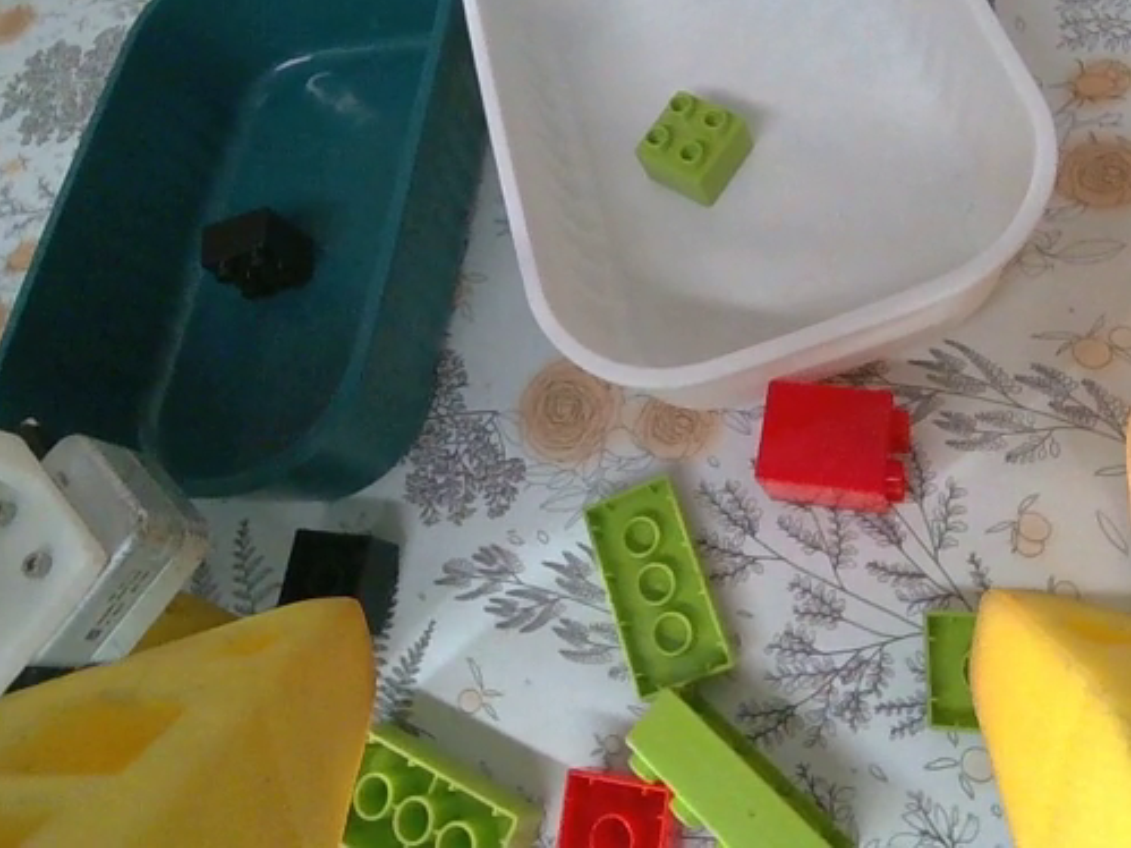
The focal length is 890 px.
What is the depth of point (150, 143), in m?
0.39
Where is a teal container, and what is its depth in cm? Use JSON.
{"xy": [89, 248], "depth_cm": 36.1}
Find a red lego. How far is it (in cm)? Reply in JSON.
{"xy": [832, 445], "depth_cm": 26.4}
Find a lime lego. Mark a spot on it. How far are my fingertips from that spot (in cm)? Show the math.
Where the fingertips would meet: at (672, 640), depth: about 9.3 cm
Lime lego: at (694, 146), depth: about 32.8 cm
Ahead = object depth - fingertip depth = 32.8 - 9.3 = 23.5 cm
Right of the fingertips: about 1.1 cm
Down from the fingertips: about -9.4 cm
Straight-line distance = sqrt(ahead^2 + right^2 + down^2) = sqrt(23.5^2 + 1.1^2 + (-9.4)^2) = 25.3 cm
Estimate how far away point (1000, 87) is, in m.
0.27
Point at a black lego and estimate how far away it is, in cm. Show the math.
Pixel: (259, 248)
Edges: (209, 270), (310, 237)
Span in the image = sqrt((310 - 209)^2 + (270 - 237)^2) = 106 px
Actual span: about 4.2 cm
Depth = focal length * actual span / span in the image = 890 * 4.2 / 106 = 35.3 cm
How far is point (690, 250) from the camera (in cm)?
33.7
